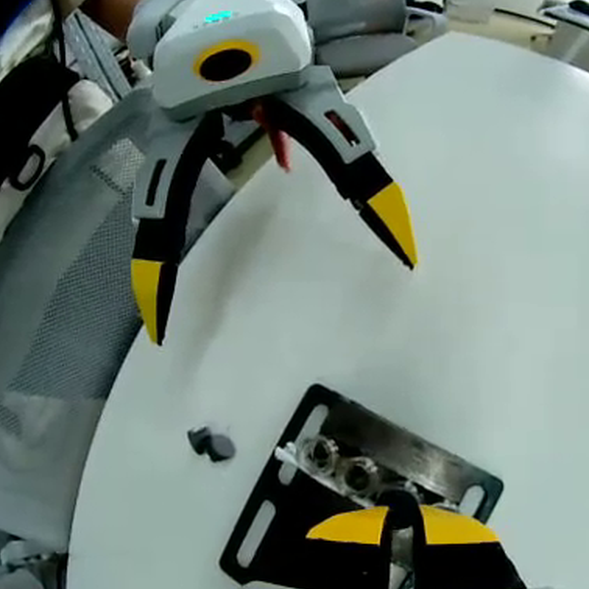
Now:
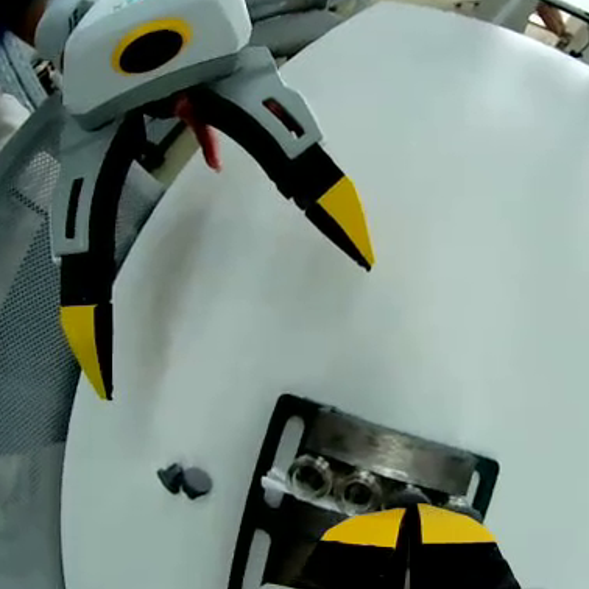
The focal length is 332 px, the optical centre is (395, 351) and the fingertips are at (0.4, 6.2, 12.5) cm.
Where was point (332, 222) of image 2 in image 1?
[380, 221]
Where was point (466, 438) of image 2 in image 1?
[479, 451]
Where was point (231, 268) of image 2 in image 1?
[288, 263]
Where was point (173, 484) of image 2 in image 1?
[200, 445]
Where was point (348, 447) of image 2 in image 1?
[360, 436]
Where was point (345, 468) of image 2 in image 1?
[352, 453]
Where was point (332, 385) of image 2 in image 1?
[360, 383]
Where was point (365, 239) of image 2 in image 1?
[409, 239]
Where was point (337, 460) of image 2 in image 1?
[347, 445]
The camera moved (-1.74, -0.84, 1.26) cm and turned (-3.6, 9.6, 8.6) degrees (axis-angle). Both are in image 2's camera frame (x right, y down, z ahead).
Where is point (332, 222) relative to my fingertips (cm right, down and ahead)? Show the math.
In image 1: (380, 221)
Lens distortion: small
Corrected for the turn = (380, 221) rotated by (3.6, -9.6, -8.6) degrees = (300, 201)
Parallax in x = 300 - 332 = -32 px
Pixels from centre = 300 - 395 = -95 px
Depth = (focal length · move right - pixels from centre · move ahead) / parallax = (332 · (-1.74) - (-95) · 1.26) / (-32) = (-577.68 - (-119.7)) / (-32) = -457.98 / (-32) = 14.3 cm
Right of the camera ≈ -2.9 cm
Down from the camera ≈ -6.0 cm
Offset = (right, down, depth) - fingertips = (-2.9, -6.0, 14.3) - (0.4, 6.2, 12.5) = (-3.3, -12.2, 1.8) cm
Between the fingers? no
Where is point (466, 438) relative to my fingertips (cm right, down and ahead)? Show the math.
In image 1: (479, 451)
Lens distortion: small
Corrected for the turn = (479, 451) rotated by (3.6, -9.6, -8.6) degrees = (433, 417)
Parallax in x = 433 - 466 = -33 px
Pixels from centre = 433 - 395 = 38 px
Depth = (focal length · move right - pixels from centre · move ahead) / parallax = (332 · (-1.74) - 38 · 1.26) / (-33) = (-577.68 - 47.88) / (-33) = -625.56 / (-33) = 19.0 cm
Right of the camera ≈ 4.3 cm
Down from the camera ≈ 5.2 cm
Offset = (right, down, depth) - fingertips = (4.3, 5.2, 19.0) - (0.4, 6.2, 12.5) = (3.9, -1.0, 6.5) cm
Between the fingers? no
